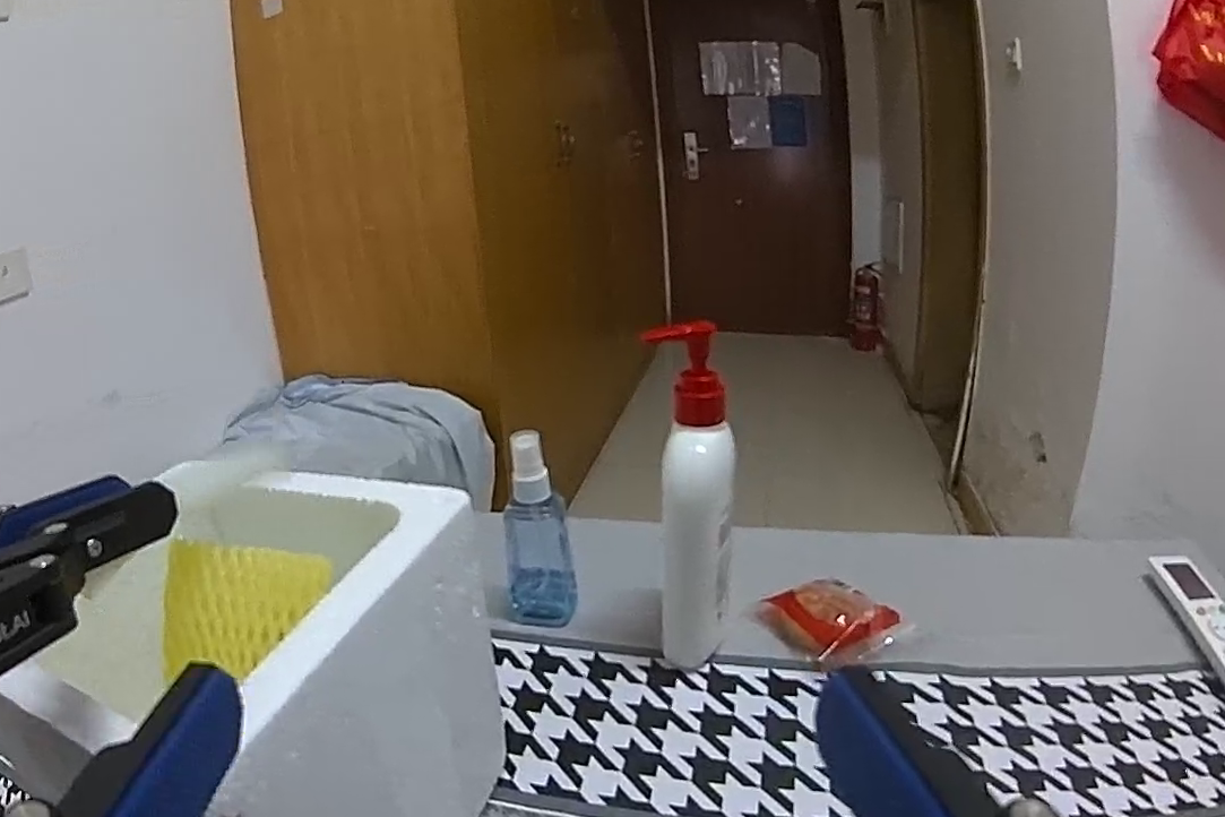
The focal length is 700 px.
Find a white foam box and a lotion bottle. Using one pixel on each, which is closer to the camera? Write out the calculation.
White foam box: at (341, 816), depth ≈ 20.1 cm
Lotion bottle: at (698, 453), depth ≈ 35.1 cm
Comparison: 20.1 < 35.1
Closer to the camera: white foam box
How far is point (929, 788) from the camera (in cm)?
7.2
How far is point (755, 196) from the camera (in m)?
3.389
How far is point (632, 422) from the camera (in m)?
2.713
